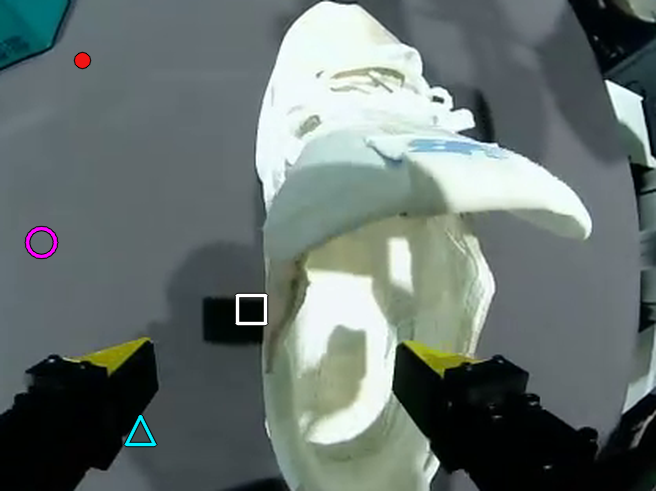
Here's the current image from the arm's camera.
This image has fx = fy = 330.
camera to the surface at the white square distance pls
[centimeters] 20
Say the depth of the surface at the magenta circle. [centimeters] 18
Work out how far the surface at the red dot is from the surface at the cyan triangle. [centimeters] 31
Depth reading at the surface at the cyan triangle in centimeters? 19
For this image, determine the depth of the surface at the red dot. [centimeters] 19
